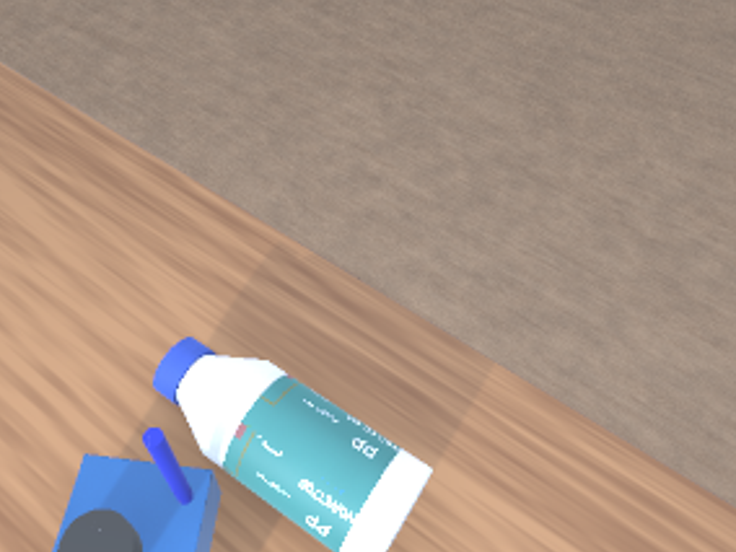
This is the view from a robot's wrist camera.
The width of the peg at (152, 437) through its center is 0.7 centimeters.
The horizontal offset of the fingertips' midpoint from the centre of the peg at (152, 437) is 6.8 centimeters.
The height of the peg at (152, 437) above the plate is 6.9 centimeters.
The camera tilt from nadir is 34 degrees.
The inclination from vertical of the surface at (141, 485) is 90 degrees.
